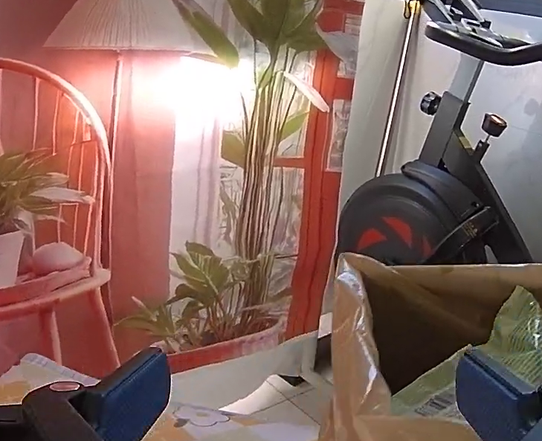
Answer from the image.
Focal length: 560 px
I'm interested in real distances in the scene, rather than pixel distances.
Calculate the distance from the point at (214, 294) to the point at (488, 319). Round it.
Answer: about 29in
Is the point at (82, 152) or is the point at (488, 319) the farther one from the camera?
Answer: the point at (82, 152)
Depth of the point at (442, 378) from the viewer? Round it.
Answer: about 13in
